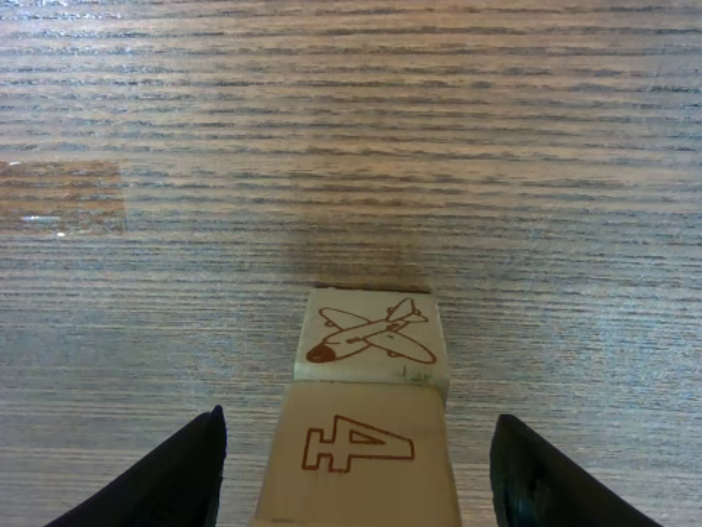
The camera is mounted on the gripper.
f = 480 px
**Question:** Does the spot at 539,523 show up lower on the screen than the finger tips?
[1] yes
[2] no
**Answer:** 1

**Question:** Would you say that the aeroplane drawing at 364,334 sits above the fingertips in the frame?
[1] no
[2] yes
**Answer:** 2

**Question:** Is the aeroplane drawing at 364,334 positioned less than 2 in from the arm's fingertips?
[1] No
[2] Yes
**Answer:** 2

